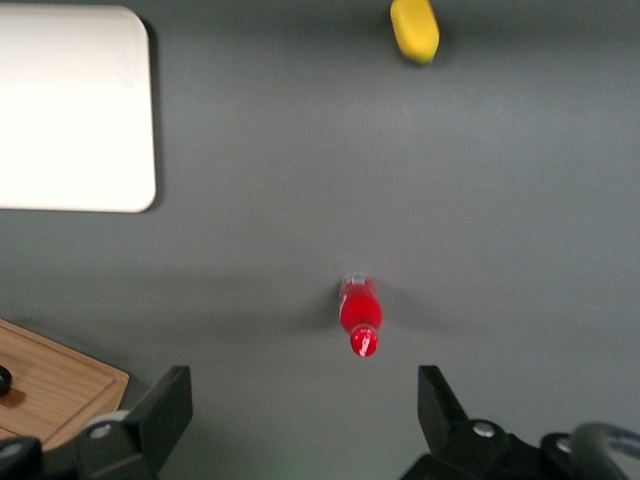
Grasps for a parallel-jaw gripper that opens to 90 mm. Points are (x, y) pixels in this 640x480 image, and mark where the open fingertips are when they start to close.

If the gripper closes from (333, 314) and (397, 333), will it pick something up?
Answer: Yes

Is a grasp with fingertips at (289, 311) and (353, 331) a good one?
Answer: No

